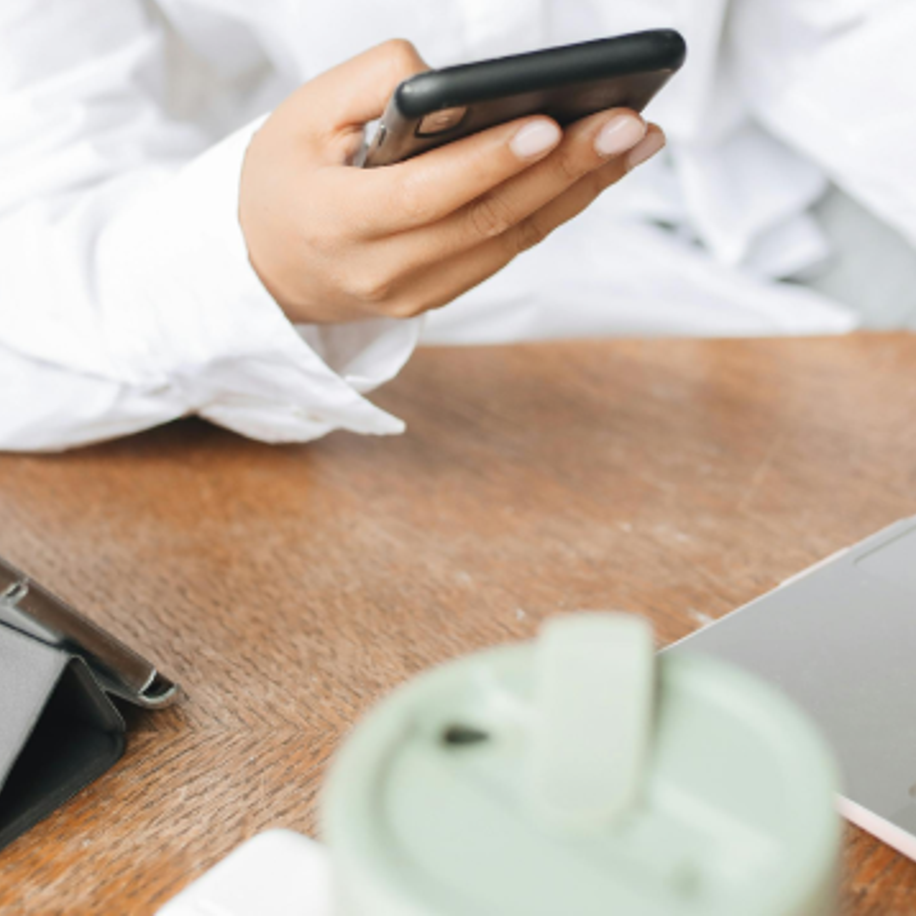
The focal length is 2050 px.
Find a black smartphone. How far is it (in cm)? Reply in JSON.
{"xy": [520, 93], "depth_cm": 65.9}
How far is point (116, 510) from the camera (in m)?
0.82
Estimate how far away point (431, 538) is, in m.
0.78
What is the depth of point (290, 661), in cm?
70.8
